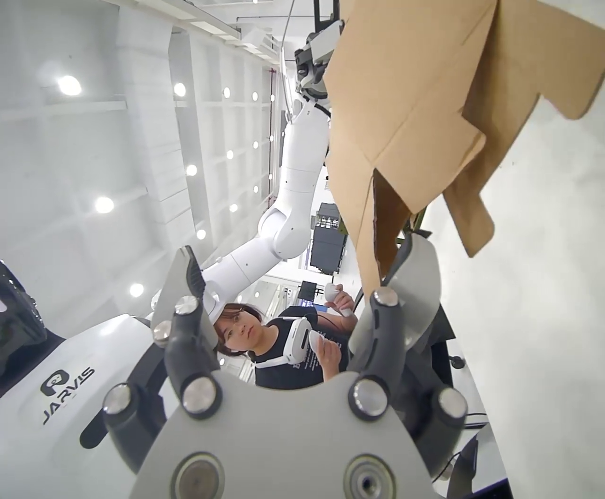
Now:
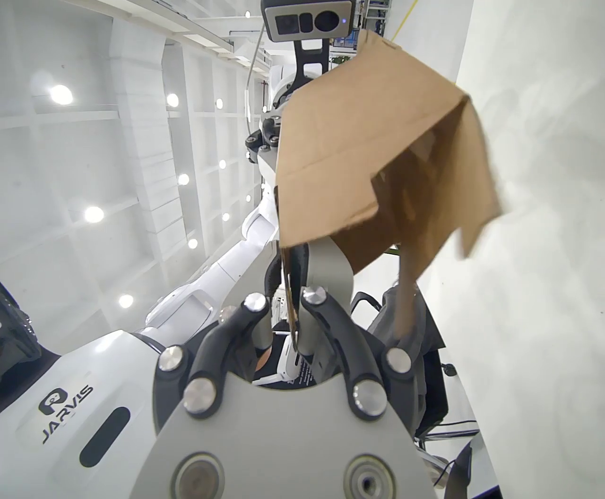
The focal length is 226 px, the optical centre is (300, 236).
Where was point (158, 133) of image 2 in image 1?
[165, 124]
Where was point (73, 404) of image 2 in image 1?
[74, 386]
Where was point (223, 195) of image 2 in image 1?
[231, 186]
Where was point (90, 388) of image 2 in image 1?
[92, 370]
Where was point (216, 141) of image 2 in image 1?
[223, 130]
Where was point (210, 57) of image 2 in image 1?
[217, 45]
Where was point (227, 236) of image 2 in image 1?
[235, 226]
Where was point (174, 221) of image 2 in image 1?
[182, 212]
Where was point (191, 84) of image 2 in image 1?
[198, 73]
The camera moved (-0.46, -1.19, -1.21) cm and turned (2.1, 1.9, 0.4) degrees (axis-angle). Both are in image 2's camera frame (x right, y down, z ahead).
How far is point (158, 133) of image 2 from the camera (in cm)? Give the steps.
Same point in image 1: (165, 124)
Lens distortion: too large to triangulate
Depth by eye ≈ 369.4 cm
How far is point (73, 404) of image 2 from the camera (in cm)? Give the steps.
Same point in image 1: (74, 386)
Lens distortion: too large to triangulate
Depth by eye ≈ 23.3 cm
